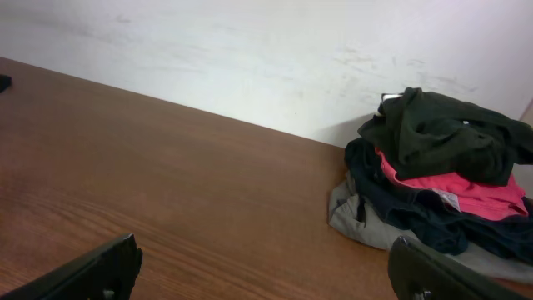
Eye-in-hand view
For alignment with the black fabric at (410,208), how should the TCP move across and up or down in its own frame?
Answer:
178 millimeters to the right and 132 millimeters down
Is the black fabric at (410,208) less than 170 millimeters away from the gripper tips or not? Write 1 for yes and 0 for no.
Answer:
0
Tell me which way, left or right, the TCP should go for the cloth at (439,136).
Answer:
right
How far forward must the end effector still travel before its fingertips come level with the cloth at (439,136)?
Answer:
~241 millimeters
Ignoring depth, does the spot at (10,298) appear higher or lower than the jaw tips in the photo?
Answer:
lower
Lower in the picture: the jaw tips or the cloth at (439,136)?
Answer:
the jaw tips
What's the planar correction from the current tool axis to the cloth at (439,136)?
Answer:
217 millimeters to the right and 53 millimeters down
